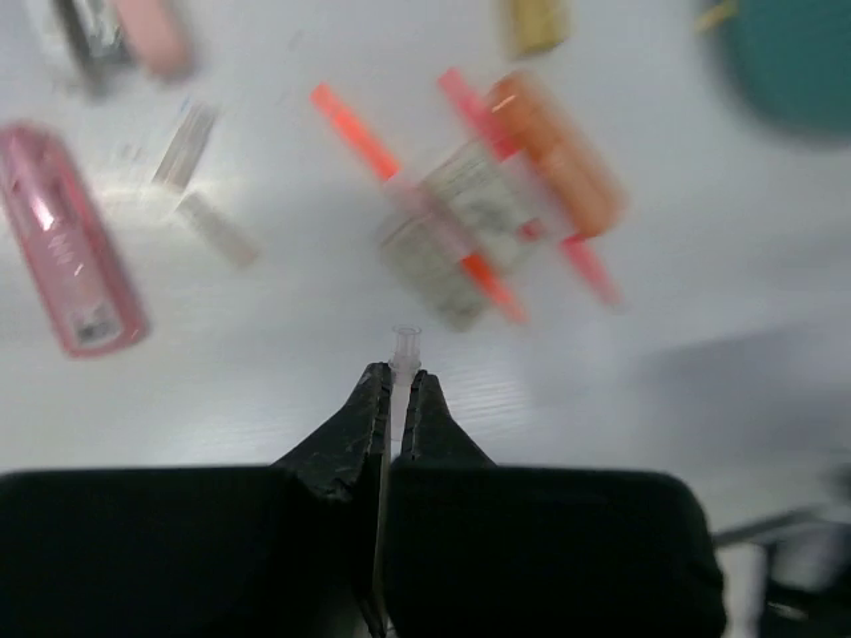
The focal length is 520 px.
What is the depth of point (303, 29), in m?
0.206
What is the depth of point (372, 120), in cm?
22.0
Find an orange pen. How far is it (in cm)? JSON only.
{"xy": [406, 196], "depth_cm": 22.9}
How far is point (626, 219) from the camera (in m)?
0.266
